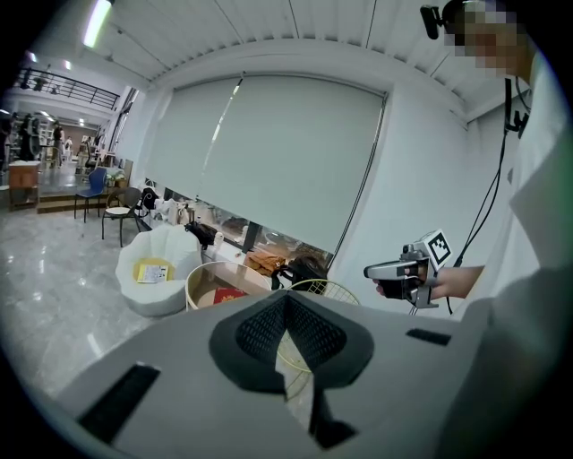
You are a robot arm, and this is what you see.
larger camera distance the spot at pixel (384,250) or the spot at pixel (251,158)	spot at pixel (251,158)
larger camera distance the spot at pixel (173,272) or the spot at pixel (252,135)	spot at pixel (252,135)
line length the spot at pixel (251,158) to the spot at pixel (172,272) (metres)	1.348
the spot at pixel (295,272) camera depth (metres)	1.072
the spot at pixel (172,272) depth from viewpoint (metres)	0.971
